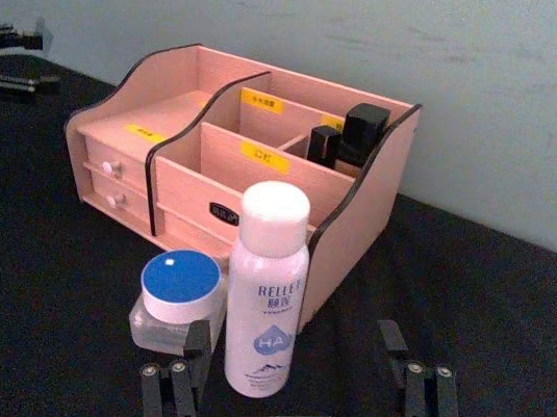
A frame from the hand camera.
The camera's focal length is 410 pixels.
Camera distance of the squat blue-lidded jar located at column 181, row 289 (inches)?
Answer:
10.6 in
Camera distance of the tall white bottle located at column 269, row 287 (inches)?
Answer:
8.3 in
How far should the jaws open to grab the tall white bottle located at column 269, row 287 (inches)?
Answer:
1.7 in
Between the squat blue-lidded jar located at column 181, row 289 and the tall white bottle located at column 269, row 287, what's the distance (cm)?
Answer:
8.3 cm
